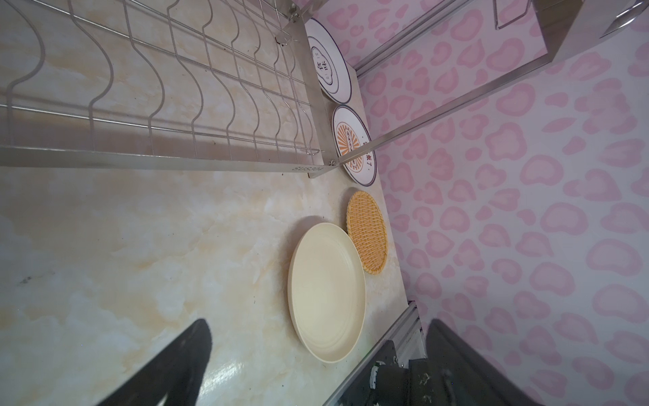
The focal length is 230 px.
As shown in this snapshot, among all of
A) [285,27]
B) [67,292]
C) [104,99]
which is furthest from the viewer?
[285,27]

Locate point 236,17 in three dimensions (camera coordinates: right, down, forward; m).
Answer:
(-0.130, -0.286, 0.373)

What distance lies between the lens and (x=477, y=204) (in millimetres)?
602

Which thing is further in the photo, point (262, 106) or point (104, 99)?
point (262, 106)

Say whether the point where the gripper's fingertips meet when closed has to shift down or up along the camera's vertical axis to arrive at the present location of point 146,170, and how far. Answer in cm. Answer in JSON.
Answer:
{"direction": "up", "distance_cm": 8.2}

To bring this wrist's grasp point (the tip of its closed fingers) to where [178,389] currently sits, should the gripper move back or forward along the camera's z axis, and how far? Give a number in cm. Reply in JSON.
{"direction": "back", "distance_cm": 1.7}

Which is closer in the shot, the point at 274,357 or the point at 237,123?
the point at 274,357

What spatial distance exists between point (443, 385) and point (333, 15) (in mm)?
724

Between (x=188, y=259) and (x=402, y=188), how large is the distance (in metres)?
0.64

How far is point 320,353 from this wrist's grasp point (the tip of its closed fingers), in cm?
29.1

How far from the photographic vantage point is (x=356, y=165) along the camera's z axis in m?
0.58

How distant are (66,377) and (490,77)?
86.3 cm

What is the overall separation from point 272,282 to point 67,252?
203 millimetres

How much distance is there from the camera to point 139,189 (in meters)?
0.22

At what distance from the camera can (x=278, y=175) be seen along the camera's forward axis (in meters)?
0.37

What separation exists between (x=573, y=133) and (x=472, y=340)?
51.8cm

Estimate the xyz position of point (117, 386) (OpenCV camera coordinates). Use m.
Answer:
(-0.158, 0.137, 0.181)

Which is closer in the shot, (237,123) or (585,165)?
(237,123)

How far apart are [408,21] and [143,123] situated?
737 millimetres

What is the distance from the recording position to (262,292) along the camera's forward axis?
29.8 centimetres

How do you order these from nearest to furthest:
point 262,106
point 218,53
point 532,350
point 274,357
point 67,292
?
point 67,292
point 274,357
point 218,53
point 262,106
point 532,350

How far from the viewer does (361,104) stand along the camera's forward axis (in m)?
0.71

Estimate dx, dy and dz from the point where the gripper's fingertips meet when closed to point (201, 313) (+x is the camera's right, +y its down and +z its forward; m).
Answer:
(-0.119, 0.058, 0.145)

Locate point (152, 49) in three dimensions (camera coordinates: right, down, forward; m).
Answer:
(-0.185, -0.164, 0.259)

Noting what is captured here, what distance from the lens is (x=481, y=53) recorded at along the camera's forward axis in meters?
0.59

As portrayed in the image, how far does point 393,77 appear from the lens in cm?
73.3

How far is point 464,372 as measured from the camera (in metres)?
0.07
